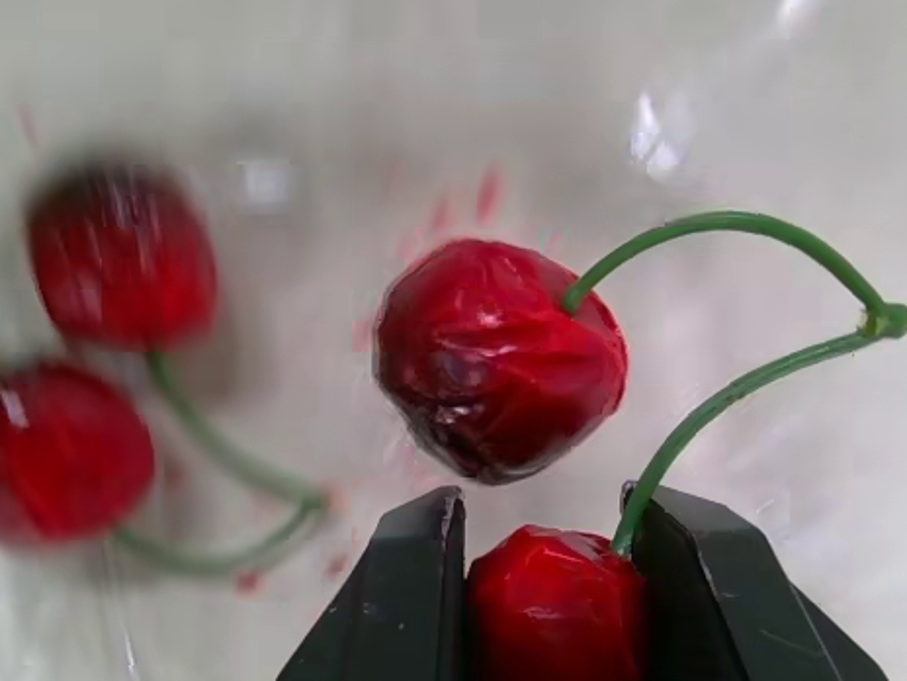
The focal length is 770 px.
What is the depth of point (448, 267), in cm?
8.5
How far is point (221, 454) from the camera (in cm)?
13.8
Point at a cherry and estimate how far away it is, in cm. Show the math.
Pixel: (43, 460)
Edges: (44, 363), (44, 543)
Size in pixels = 543 - 363 = 180 px
Physical size ~ 2.8 cm
Distance = focal length * physical size / size in pixels = 770 * 2.8 / 180 = 12.0 cm
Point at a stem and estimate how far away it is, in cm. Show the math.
Pixel: (239, 464)
Edges: (150, 375), (303, 506)
Size in pixels = sqrt((303 - 150)**2 + (506 - 375)**2) = 201 px
Physical size ~ 3.5 cm
Distance = focal length * physical size / size in pixels = 770 * 3.5 / 201 = 13.4 cm
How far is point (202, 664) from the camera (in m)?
0.140
